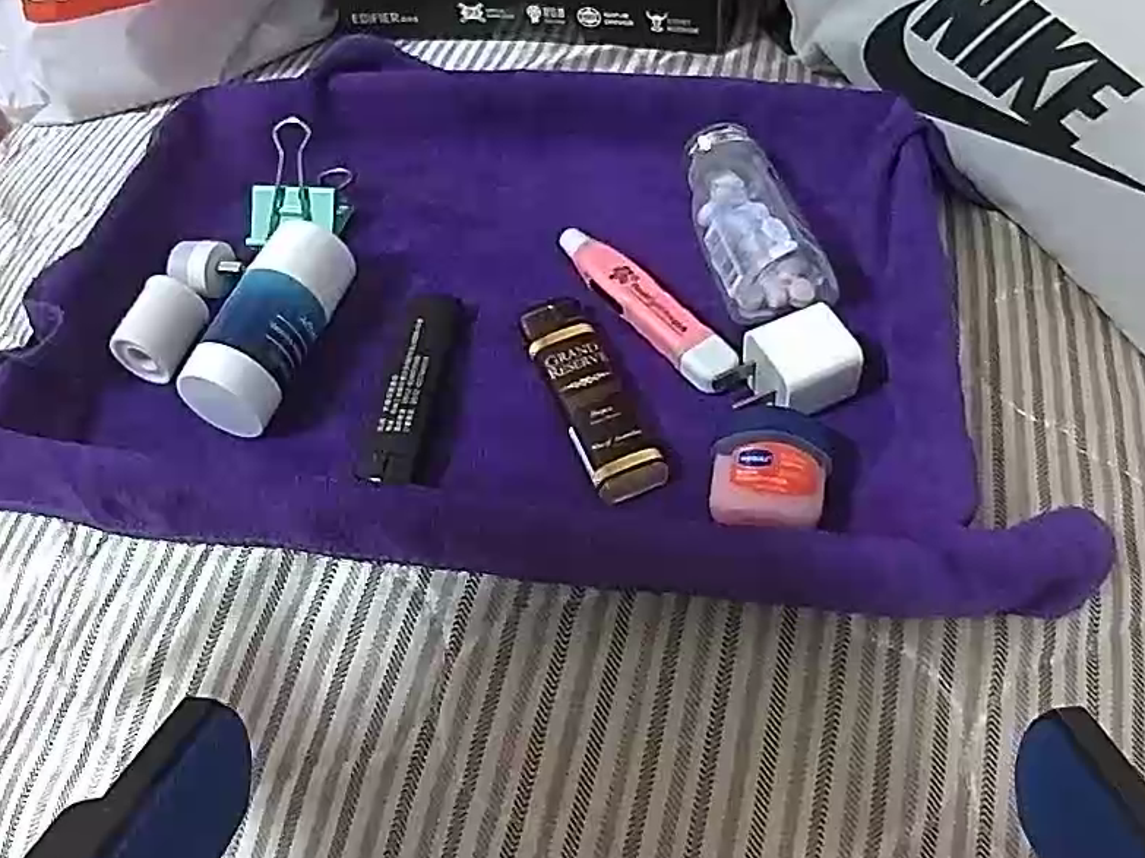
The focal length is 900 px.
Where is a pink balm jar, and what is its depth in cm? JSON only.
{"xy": [775, 462], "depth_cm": 25.7}
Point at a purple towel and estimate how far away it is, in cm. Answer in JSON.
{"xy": [474, 171], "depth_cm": 36.5}
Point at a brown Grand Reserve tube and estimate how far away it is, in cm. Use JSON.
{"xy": [620, 455], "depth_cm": 27.2}
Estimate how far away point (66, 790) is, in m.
0.228
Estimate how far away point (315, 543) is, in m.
0.262
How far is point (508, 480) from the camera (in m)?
0.282
